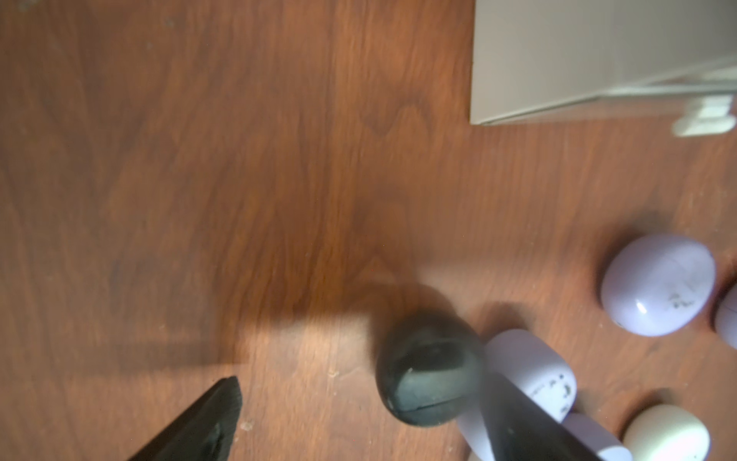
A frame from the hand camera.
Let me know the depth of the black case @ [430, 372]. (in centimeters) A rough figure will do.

10 cm

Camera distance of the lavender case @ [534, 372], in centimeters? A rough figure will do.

11 cm

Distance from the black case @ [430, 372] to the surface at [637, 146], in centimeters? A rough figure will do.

14 cm

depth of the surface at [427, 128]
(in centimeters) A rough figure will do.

10 cm

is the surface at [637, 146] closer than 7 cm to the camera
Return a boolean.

false

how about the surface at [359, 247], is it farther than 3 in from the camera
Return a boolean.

true

